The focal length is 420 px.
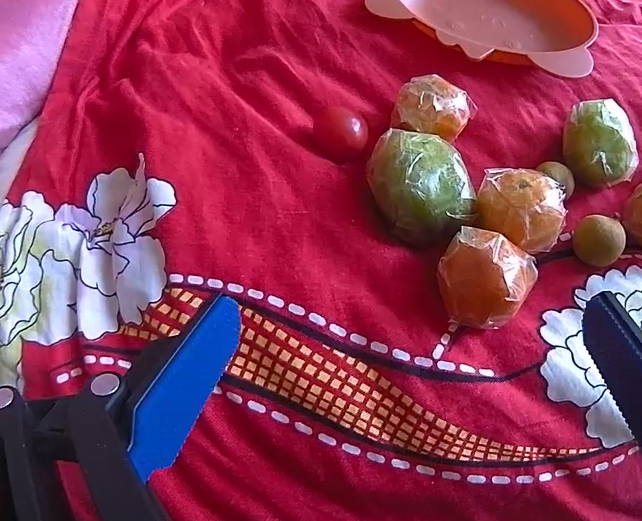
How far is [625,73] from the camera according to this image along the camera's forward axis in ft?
0.69

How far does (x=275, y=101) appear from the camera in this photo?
0.23 m

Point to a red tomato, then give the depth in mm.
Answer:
[342, 130], 200 mm

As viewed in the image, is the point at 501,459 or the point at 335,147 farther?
the point at 335,147

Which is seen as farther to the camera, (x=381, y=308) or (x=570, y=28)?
(x=570, y=28)

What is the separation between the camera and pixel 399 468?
0.481ft

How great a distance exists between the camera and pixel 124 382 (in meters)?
0.08

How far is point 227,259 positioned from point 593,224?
0.16m

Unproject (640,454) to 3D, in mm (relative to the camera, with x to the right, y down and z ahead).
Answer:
(129, 93, 131)

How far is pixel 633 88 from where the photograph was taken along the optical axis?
0.664 ft

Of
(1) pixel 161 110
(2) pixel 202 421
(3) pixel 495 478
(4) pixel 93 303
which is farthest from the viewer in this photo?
(1) pixel 161 110

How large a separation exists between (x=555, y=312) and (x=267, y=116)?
17.7cm

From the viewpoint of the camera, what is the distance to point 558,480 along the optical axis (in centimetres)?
13.5

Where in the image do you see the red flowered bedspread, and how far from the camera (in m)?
(243, 128), 0.210 m

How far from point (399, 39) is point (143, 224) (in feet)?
0.62

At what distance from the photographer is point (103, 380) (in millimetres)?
81

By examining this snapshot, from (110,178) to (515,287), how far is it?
21.6 centimetres

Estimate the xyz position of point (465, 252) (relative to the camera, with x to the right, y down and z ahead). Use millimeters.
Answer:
(54, -2, 153)

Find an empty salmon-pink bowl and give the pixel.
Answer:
[491, 19]

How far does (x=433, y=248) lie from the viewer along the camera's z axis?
0.18 meters
